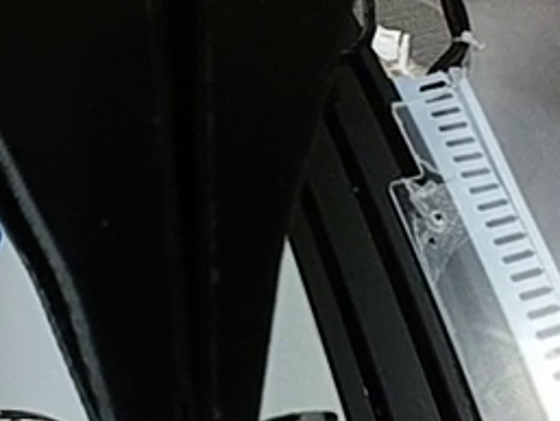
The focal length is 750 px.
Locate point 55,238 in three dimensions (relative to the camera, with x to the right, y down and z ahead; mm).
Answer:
(-18, 2, 58)

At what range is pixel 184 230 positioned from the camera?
6.5 centimetres

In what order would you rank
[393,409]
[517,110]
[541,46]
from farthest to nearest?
[541,46], [517,110], [393,409]

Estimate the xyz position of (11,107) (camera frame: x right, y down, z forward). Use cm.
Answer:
(-2.0, -0.8, 5.3)

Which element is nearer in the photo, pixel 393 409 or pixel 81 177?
pixel 81 177

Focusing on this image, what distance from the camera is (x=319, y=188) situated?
394mm

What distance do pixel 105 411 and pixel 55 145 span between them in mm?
29

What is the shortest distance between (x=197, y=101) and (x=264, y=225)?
1.3cm

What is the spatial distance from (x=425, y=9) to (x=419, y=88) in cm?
7.4

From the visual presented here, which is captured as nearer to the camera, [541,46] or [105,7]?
[105,7]

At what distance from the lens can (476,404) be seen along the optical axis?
32.6 cm

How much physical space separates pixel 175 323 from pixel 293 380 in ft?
0.914

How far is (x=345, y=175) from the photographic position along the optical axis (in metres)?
0.407

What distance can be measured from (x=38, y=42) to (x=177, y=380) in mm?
33

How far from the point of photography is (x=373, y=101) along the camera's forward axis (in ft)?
1.412

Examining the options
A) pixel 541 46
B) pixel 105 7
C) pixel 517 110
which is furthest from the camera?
pixel 541 46

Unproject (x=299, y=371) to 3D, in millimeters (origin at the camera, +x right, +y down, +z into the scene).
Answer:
(10, 73, 338)

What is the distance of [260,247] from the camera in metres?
0.066

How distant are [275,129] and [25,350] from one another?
314 mm

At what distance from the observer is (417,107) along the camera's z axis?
42.5cm

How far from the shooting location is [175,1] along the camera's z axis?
0.061 metres

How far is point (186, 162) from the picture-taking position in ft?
0.211

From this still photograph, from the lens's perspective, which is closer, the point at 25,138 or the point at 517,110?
the point at 25,138
